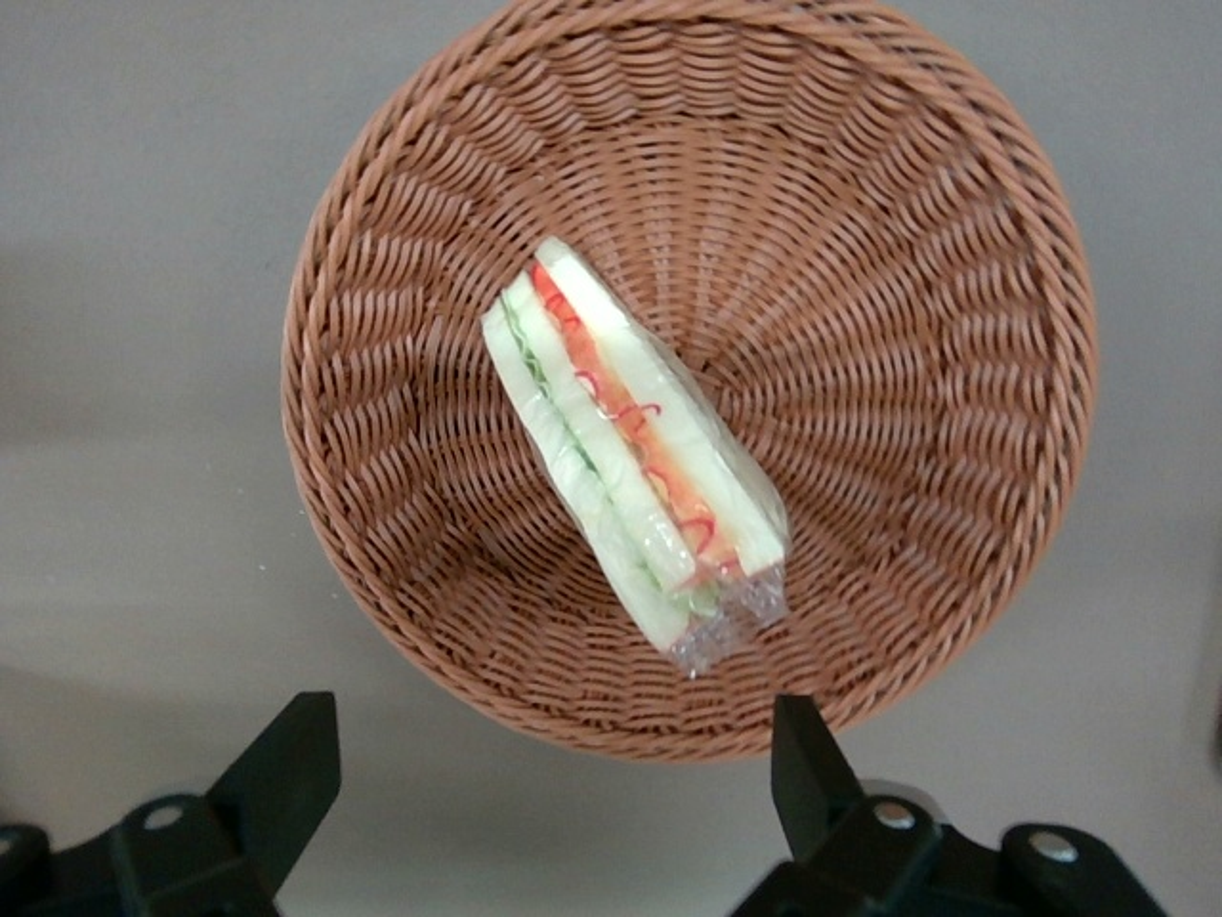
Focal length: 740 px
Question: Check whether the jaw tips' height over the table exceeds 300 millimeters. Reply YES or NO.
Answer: NO

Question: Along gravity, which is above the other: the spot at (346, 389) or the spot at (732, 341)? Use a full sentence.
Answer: Of the spot at (346, 389) and the spot at (732, 341), the spot at (346, 389) is higher.

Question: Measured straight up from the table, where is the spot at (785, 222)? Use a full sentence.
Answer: Relative to the table, the height of the spot at (785, 222) is 15 millimeters.

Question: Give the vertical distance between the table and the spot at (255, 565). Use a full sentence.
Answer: The spot at (255, 565) is 0 millimeters above the table.

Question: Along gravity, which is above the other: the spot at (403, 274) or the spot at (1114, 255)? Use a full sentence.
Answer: The one that's higher is the spot at (403, 274).

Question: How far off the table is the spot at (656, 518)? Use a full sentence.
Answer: Measured up from the table, the spot at (656, 518) is at 117 millimeters.

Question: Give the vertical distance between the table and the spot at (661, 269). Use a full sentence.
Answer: The spot at (661, 269) is 16 millimeters above the table.

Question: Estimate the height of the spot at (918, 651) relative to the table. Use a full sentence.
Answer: The spot at (918, 651) is 58 millimeters above the table.

